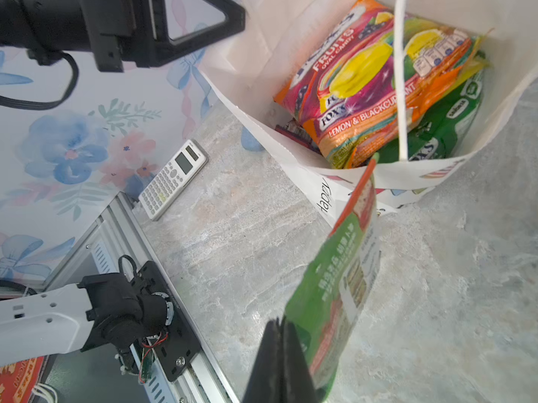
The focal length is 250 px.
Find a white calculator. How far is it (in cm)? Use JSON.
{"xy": [170, 179], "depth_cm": 54.5}
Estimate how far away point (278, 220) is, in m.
0.435
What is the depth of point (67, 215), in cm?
56.9
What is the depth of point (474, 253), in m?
0.318
